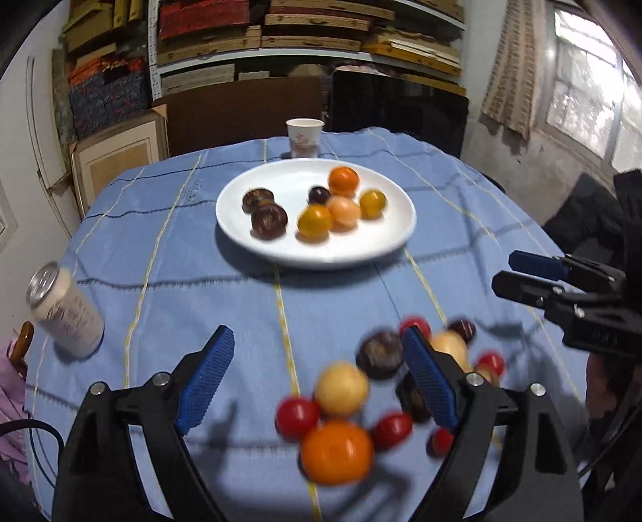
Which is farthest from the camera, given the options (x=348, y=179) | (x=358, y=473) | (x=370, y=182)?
(x=370, y=182)

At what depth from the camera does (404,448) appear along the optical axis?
0.452 ft

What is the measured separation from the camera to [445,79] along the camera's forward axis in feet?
3.73

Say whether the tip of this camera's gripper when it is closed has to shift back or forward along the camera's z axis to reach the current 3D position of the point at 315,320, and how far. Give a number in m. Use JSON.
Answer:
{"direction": "forward", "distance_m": 0.088}

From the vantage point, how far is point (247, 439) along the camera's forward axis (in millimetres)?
140

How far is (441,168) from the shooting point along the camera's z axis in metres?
0.49

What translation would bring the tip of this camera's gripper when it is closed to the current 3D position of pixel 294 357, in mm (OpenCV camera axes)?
(-18, 41, 62)

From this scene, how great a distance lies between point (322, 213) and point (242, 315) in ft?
0.44

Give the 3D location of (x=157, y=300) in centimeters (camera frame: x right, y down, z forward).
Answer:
(-16.8, 3.8, 21.9)

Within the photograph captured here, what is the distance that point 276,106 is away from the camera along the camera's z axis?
1.07 metres

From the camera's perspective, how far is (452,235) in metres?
0.32

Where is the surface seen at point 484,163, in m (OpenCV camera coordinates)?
(1.164, -0.710, 1.328)

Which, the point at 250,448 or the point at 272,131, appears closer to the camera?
the point at 250,448

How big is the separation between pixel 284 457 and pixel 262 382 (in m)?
0.06

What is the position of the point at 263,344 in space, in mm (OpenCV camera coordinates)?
(-46, 67, 199)

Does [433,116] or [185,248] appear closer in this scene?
[185,248]

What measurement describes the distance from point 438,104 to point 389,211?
55.75 inches

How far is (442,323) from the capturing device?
0.716ft

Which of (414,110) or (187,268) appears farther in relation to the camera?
(414,110)

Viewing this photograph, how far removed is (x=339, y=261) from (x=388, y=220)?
0.13m

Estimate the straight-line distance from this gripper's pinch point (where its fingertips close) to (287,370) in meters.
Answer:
0.08

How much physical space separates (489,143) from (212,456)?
191.7 centimetres

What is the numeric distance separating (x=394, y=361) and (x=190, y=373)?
5.80 inches

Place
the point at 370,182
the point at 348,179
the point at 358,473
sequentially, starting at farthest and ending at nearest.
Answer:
the point at 370,182, the point at 348,179, the point at 358,473

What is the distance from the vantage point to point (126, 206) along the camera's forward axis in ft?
1.13

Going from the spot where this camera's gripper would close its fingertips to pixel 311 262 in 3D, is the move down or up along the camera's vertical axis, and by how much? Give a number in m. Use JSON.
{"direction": "up", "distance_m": 0.038}

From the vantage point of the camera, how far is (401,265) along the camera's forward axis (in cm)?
27.2
